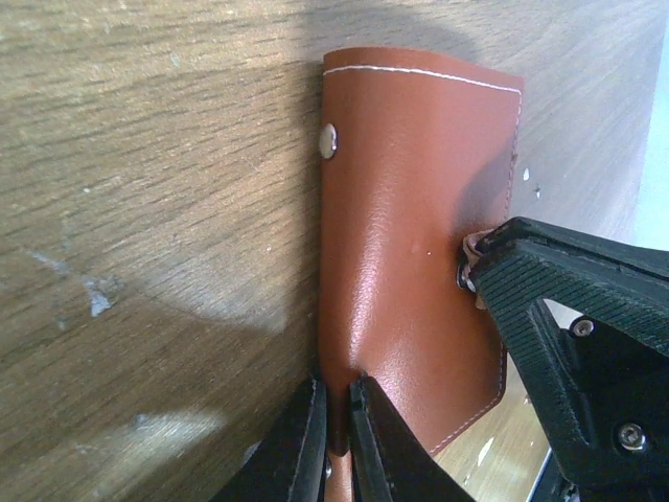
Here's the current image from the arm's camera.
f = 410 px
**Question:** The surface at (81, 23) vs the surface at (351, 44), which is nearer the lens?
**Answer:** The surface at (81, 23)

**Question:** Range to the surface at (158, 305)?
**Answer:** 0.065 metres

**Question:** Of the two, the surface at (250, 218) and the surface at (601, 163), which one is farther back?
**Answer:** The surface at (601, 163)

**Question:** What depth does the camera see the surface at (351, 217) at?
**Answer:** 0.077 metres

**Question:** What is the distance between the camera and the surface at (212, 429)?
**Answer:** 0.078 metres

